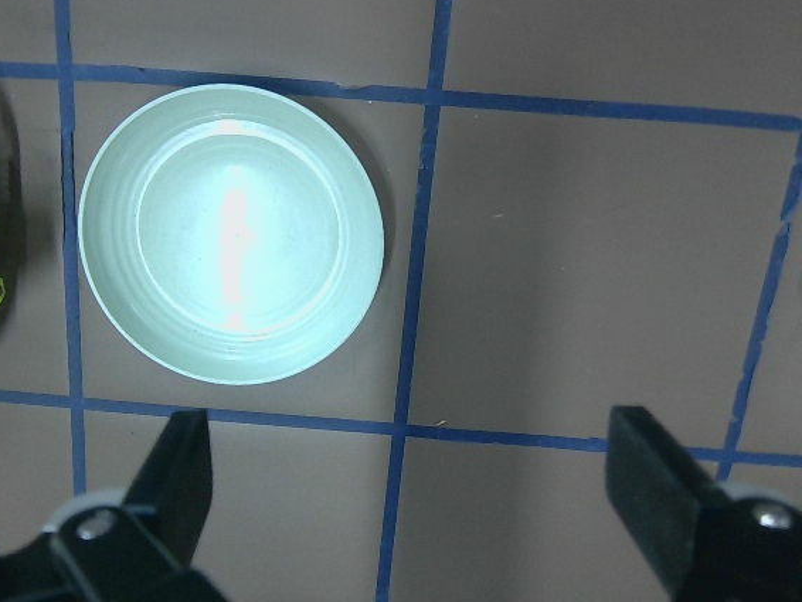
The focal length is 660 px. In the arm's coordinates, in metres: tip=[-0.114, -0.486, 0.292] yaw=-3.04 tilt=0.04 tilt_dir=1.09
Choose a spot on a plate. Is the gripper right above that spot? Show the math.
Plate: pixel (230, 225)
Spot straight below the gripper: (395, 217)
Gap right in the image ≈ -0.109 m
Gap up in the image ≈ -0.004 m
Image right, in the arm's axes = (cos(yaw), sin(yaw)) = (cos(-3.04), sin(-3.04)) = (-0.995, -0.101)
Image up, in the arm's axes = (-sin(yaw), cos(yaw)) = (0.101, -0.995)
Move = gap right × image right + gap up × image up = -0.109 × (-0.995, -0.101) + (-0.004) × (0.101, -0.995) = (0.108, 0.015) m
Goal = tip + move = (-0.114, -0.486) + (0.108, 0.015) = (-0.006, -0.471) m
Distance to move = √(0.108² + 0.015²) = 0.109 m
Lined up (within 0.02 m)? 0.109 ≥ 0.02, so no
